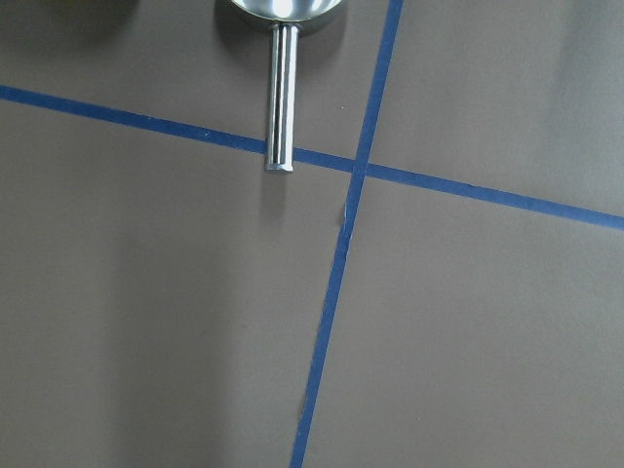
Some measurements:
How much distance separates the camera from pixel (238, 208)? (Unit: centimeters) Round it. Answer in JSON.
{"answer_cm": 34}
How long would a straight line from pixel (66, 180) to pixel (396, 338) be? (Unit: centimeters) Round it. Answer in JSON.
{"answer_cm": 28}
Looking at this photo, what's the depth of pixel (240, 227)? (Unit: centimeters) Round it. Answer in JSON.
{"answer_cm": 34}
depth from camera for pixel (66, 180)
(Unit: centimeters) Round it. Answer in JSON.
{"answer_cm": 33}
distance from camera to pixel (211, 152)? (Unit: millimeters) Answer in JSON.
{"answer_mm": 338}
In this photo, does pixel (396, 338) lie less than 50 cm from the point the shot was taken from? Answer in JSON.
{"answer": true}
